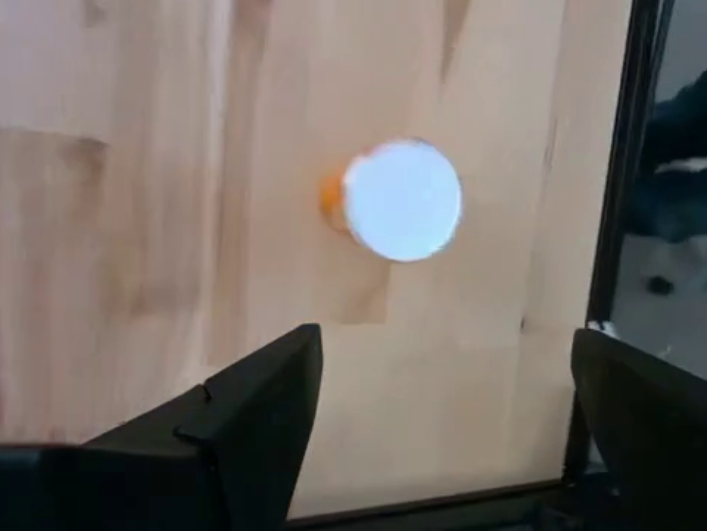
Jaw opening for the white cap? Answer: 5 cm
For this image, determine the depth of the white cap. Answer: 18 cm
